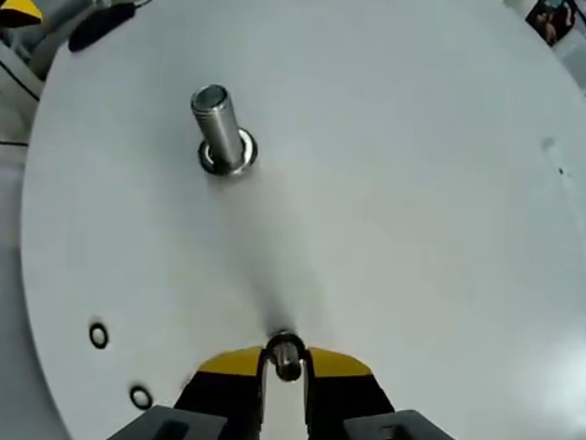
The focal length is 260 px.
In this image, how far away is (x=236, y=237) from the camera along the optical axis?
0.516 feet

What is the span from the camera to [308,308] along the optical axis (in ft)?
0.483

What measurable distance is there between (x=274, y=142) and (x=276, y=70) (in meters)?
0.077

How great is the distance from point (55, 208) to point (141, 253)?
107 millimetres

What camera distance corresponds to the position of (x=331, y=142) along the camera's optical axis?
17.9cm

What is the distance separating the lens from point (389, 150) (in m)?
0.180

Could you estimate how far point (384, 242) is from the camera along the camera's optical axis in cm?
16.0

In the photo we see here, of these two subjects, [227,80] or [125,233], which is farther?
[227,80]

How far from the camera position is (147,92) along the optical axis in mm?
190

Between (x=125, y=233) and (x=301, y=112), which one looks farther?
(x=301, y=112)

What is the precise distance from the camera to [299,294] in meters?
0.149

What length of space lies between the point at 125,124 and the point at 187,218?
4.39 inches

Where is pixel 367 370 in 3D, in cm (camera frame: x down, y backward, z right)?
(5.4, -8.3, 2.8)

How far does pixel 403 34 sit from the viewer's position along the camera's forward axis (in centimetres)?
23.1

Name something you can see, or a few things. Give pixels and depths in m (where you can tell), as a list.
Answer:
- large bolt (222, 129): 0.121 m
- small bolt (288, 358)

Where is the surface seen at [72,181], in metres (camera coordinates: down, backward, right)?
(-0.036, -0.164, -0.183)

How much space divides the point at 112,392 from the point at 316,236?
0.179 meters
